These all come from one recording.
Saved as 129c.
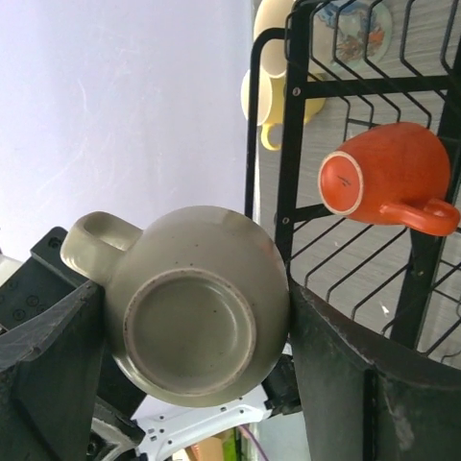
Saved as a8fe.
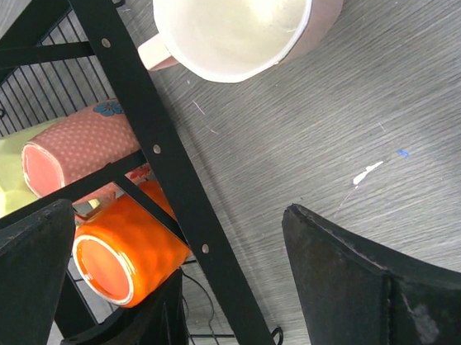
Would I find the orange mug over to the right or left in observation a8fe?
Left.
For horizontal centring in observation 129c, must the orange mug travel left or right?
Left.
